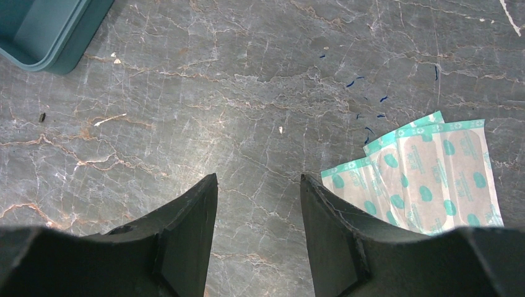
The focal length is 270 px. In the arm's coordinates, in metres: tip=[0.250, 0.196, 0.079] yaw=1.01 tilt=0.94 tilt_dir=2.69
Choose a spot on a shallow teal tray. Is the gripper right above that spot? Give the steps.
Shallow teal tray: at (48, 27)
Going straight down, the gripper lands at: (271, 173)
Error right in the image ≈ -0.211 m
Error up in the image ≈ 0.137 m
Image right, in the arm's axes = (cos(yaw), sin(yaw)) = (cos(1.01), sin(1.01)) = (0.532, 0.847)
Image up, in the arm's axes = (-sin(yaw), cos(yaw)) = (-0.847, 0.532)
Move = error right × image right + error up × image up = -0.211 × (0.532, 0.847) + 0.137 × (-0.847, 0.532) = (-0.228, -0.106) m
Goal = tip + move = (0.250, 0.196) + (-0.228, -0.106) = (0.022, 0.090) m
Length of the move = √((-0.228)² + (-0.106)²) = 0.251 m
Lined up (within 0.02 m)? 0.251 ≥ 0.02, so no
